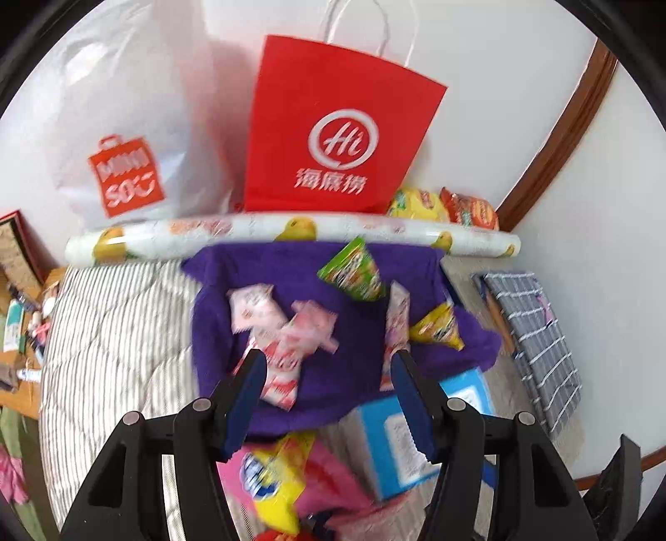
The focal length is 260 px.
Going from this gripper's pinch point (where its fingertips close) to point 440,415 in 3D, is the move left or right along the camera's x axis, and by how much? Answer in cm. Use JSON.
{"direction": "right", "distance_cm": 3.6}

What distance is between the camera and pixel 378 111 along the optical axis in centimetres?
24.3

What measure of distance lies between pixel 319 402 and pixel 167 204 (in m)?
0.276

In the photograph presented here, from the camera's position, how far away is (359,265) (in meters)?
0.302

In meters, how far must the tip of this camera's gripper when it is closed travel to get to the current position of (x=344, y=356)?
0.149

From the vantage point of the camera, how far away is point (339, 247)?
1.098 feet

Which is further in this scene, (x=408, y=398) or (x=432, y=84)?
(x=432, y=84)

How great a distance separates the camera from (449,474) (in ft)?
0.151

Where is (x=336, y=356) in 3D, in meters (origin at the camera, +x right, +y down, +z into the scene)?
(0.009, 0.073, 0.271)

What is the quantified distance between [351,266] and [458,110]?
377 mm

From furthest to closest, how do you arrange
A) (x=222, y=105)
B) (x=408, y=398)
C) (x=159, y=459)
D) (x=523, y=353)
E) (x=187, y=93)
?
(x=523, y=353) > (x=222, y=105) > (x=187, y=93) > (x=408, y=398) > (x=159, y=459)

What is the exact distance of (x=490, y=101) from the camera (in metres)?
0.321

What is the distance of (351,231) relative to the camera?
331 millimetres

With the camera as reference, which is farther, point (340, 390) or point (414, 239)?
point (414, 239)

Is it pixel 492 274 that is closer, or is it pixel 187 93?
pixel 187 93

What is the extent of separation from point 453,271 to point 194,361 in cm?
42.9

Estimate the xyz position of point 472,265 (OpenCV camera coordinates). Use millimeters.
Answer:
(292, -49, 461)

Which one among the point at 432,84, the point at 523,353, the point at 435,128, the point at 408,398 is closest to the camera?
the point at 408,398

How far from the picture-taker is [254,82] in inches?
10.01

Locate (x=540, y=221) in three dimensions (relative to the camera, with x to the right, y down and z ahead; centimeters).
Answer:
(58.7, -19.0, 51.0)

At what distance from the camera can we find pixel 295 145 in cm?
26.6

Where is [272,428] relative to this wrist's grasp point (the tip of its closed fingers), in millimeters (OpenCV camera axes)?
(-46, 79, 54)

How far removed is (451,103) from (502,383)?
484mm

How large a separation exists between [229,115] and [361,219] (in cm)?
24.8

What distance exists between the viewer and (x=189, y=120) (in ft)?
0.605

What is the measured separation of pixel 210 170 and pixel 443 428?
32.8cm

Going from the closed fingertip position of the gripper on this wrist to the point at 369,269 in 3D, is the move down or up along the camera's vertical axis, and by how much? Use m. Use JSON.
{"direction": "up", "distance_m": 0.059}
